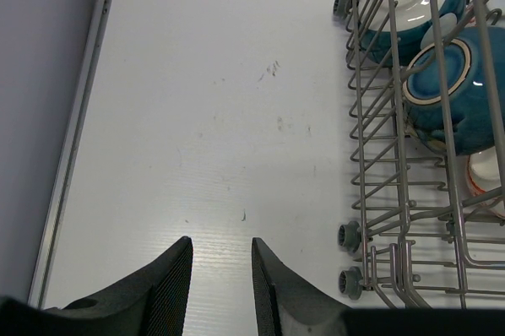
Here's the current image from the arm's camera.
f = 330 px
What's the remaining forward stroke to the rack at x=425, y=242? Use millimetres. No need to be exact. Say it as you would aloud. One hundred thirty-three millimetres
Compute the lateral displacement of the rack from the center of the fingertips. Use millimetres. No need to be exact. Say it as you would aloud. Right by two hundred thirty millimetres
